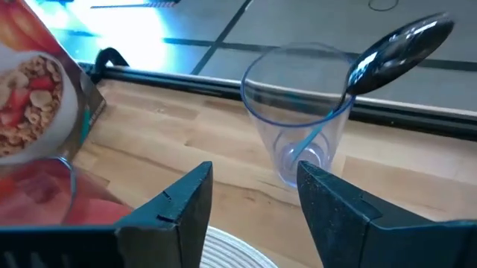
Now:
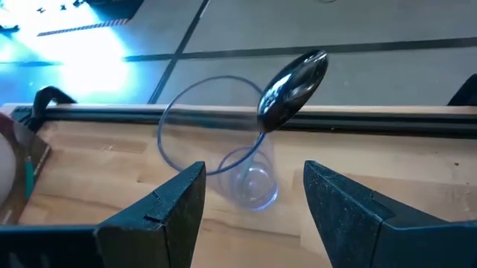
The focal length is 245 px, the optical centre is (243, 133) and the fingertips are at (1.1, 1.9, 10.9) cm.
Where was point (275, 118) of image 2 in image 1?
[365, 88]
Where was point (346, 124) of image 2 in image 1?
[407, 119]
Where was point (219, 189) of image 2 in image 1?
[270, 162]
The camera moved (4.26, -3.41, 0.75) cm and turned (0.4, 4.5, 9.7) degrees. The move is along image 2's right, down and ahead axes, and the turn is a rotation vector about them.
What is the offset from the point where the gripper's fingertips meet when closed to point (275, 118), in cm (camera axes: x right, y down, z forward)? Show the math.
Match in image 1: (365, 88)
Lens distortion: small
Corrected for the turn = (365, 88) rotated by (-0.4, -4.5, -9.7) degrees = (333, 74)
Disparity in x = 333 − 275 = 58 px
Pixels from centre = 333 − 243 = 90 px
Depth = (focal length × move right − pixels from centre × move ahead) / disparity = (245 × 4.26 − 90 × 0.75) / 58 = (1043.7 − 67.5) / 58 = 976.2 / 58 = 16.8 cm
Right of the camera = (x − centre x) × depth / focal length = (275 − 243) × 16.8 / 245 = 2.2 cm
Down from the camera = (y − centre y) × depth / focal length = (118 − 133) × 16.8 / 245 = -1.0 cm
From the fingertips = (right, down, depth) − fingertips = (2.2, -1.0, 16.8) − (1.1, 1.9, 10.9) = (1.1, -2.9, 5.9) cm
Is that point where the fingertips would close? no
